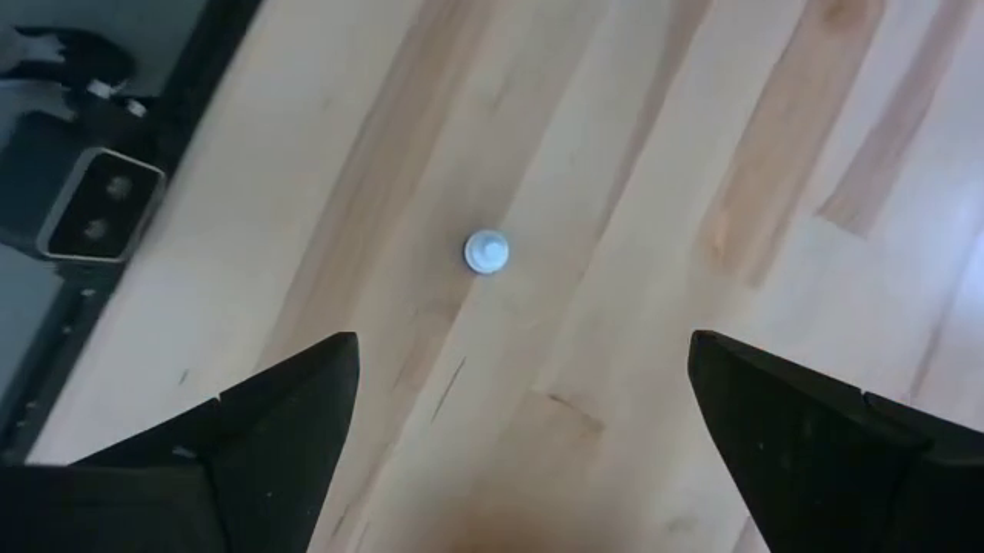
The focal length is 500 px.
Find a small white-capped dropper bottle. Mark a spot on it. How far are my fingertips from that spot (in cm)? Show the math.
Where the fingertips would meet: at (538, 360), depth ≈ 10.9 cm
Small white-capped dropper bottle: at (486, 252), depth ≈ 19.2 cm
Forward = object depth - fingertip depth = 19.2 - 10.9 = 8.3 cm
Right of the fingertips ≈ -1.2 cm
Down from the fingertips ≈ -2.7 cm
Straight-line distance = sqrt(forward^2 + right^2 + down^2) = sqrt(8.3^2 + (-1.2)^2 + (-2.7)^2) = 8.8 cm
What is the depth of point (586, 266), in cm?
24.1
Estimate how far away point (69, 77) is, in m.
0.21
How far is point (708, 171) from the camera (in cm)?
24.7
